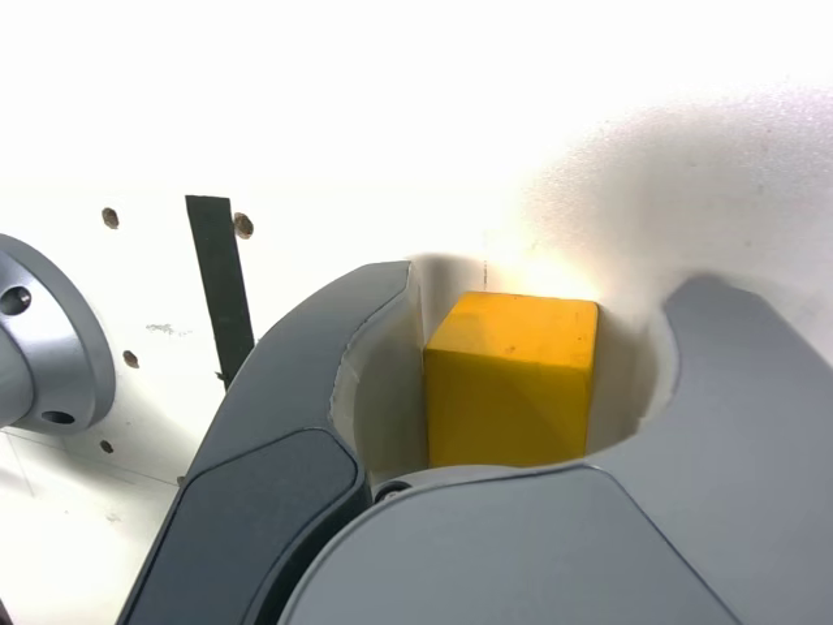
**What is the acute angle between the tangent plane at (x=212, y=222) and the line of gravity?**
90 degrees.

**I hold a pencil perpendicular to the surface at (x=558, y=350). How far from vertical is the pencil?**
89 degrees.

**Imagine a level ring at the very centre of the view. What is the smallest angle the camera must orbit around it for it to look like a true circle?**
31 degrees.

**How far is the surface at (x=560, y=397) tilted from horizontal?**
7 degrees.

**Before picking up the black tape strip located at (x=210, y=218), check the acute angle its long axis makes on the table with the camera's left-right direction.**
87 degrees.

